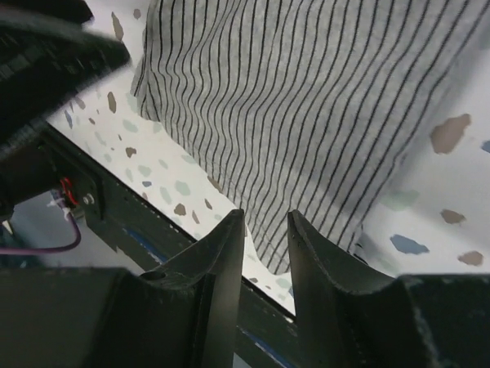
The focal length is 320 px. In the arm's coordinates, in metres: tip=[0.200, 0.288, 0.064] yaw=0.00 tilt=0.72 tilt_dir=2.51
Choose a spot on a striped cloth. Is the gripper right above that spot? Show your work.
Striped cloth: at (298, 85)
Going straight down, the gripper lands at: (310, 179)
Error right in the picture ≈ -0.011 m
Error up in the picture ≈ 0.051 m
Picture right, in the arm's axes = (cos(yaw), sin(yaw)) = (cos(0.00), sin(0.00)) = (1.000, 0.000)
Picture up, in the arm's axes = (-sin(yaw), cos(yaw)) = (0.000, 1.000)
Move = error right · picture right + error up · picture up = -0.011 · (1.000, 0.000) + 0.051 · (0.000, 1.000) = (-0.011, 0.051) m
Goal = tip + move = (0.200, 0.288) + (-0.011, 0.051) = (0.189, 0.339) m
Length of the move = √((-0.011)² + 0.051²) = 0.052 m
Lined up (within 0.02 m)? 0.052 ≥ 0.02, so no
